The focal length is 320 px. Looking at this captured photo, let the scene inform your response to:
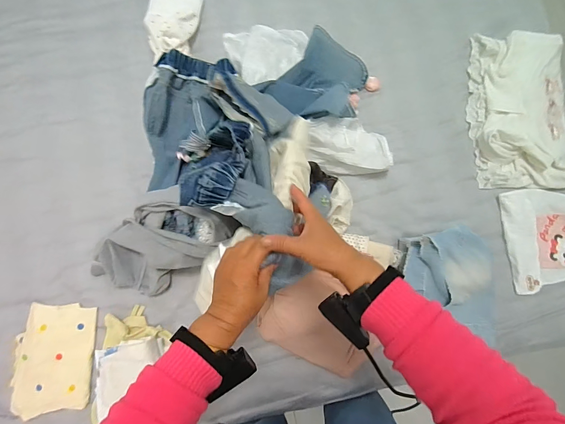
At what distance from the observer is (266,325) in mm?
669

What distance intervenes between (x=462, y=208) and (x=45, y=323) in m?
0.95

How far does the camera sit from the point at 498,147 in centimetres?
71.8

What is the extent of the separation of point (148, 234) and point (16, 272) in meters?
0.34

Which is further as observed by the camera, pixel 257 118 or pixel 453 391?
pixel 257 118

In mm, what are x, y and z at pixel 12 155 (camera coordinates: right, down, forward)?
(-627, -131, 736)

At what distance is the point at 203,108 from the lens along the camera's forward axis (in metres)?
0.64

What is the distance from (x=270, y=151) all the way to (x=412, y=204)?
1.286 feet

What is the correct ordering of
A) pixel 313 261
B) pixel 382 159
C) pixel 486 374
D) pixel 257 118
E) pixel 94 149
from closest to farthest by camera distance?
pixel 486 374
pixel 313 261
pixel 257 118
pixel 382 159
pixel 94 149

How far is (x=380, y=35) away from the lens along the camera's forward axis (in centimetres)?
79.4

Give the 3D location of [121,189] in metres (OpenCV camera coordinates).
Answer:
(-0.380, -0.054, 0.747)

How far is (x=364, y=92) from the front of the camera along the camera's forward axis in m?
0.78

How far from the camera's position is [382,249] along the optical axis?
695 millimetres

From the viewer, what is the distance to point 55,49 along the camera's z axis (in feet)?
2.52

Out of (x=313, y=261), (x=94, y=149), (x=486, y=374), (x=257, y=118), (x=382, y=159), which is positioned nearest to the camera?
(x=486, y=374)

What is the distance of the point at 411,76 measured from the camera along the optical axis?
0.78 metres

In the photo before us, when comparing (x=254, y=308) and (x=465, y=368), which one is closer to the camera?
(x=465, y=368)

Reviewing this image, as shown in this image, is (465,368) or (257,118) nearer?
(465,368)

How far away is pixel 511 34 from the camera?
2.517ft

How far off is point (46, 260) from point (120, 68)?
0.48 meters

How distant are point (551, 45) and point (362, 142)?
491mm

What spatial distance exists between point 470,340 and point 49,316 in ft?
2.49

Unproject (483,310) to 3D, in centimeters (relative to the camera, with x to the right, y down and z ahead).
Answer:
(39.8, 19.4, 62.8)
